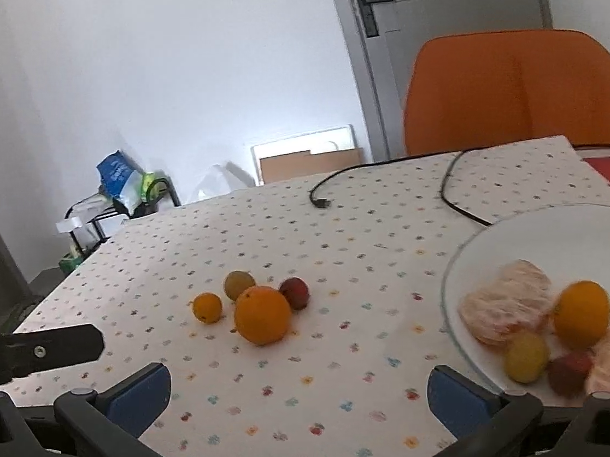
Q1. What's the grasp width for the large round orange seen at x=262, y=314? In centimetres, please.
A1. 3.8 centimetres

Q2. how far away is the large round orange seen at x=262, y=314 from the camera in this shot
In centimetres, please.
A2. 27.0 centimetres

